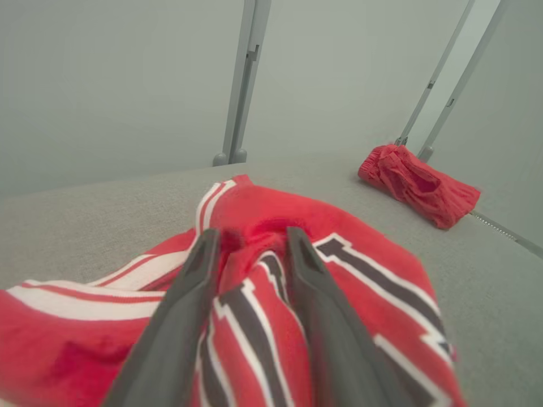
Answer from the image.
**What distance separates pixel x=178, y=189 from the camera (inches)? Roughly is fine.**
About 12 in

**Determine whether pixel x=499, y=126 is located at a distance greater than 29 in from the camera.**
Yes

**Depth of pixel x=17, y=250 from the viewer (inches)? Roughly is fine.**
About 7 in

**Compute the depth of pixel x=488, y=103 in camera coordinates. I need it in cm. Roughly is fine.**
About 103 cm

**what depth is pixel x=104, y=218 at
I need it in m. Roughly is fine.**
About 0.24 m

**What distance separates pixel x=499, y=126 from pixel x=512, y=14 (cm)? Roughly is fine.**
About 37 cm

